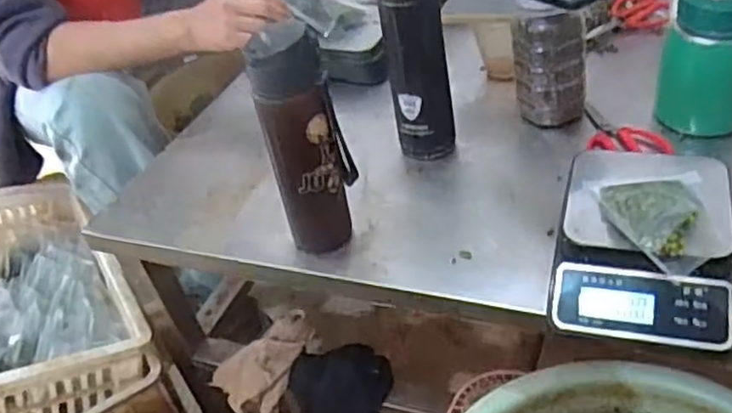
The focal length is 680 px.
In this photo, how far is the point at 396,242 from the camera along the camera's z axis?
70.0cm

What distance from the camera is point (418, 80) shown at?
755 millimetres

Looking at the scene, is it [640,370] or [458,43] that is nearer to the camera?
[640,370]

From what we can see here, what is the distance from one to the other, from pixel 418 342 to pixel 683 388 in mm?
563

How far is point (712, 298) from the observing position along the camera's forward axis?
53.8 cm

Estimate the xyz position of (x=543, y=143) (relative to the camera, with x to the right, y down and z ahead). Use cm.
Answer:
(21.2, -7.5, 79.5)

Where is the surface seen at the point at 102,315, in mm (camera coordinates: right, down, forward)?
(-352, 147, 953)

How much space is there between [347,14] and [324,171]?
41.7cm

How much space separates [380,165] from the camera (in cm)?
81.8

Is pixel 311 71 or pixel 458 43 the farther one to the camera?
pixel 458 43

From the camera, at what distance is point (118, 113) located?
934mm

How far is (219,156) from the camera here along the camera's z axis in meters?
0.885

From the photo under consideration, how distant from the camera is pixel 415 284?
2.167ft

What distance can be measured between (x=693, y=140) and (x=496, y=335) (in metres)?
0.511

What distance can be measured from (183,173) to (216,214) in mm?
93

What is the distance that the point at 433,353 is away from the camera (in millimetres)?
1163

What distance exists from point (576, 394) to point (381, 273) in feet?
0.767

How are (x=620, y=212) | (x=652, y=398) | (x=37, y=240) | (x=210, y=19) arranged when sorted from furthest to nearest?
1. (x=37, y=240)
2. (x=210, y=19)
3. (x=652, y=398)
4. (x=620, y=212)

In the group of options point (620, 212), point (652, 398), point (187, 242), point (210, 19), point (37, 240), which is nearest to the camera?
point (620, 212)

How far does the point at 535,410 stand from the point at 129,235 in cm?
46.7

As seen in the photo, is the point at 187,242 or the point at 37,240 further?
the point at 37,240

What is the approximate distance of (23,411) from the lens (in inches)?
33.40

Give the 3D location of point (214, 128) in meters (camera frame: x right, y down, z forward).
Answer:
(-0.200, -0.104, 0.928)
